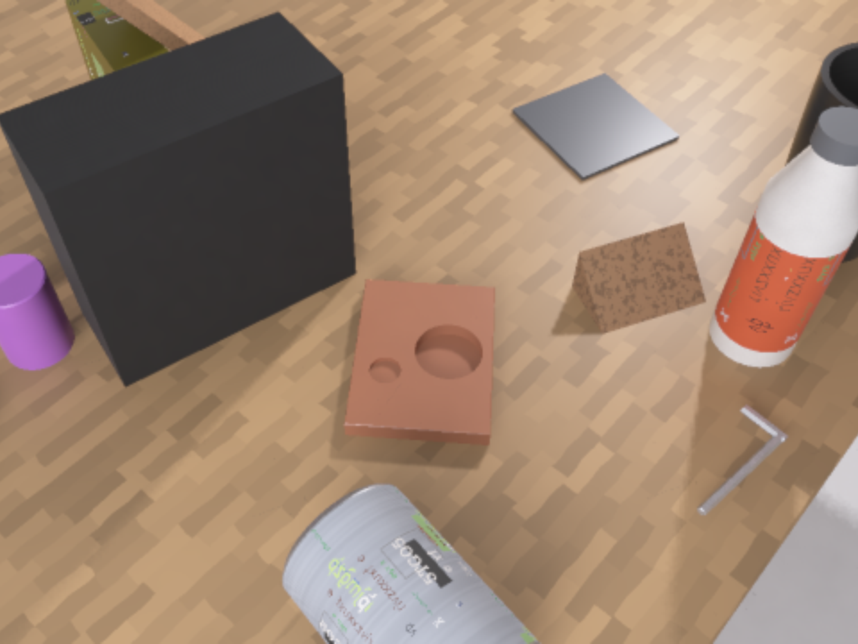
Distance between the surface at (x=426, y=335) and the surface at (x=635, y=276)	5.6 inches
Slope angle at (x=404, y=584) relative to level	1°
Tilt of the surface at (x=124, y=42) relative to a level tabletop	0°
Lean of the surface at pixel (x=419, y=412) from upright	90°
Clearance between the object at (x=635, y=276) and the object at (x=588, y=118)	3.5 inches
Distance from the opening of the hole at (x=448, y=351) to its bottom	0.4 inches
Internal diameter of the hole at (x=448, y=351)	1.6 inches
